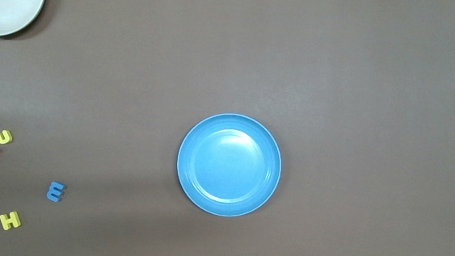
width across the blue plate at <229, 165>: 8 in
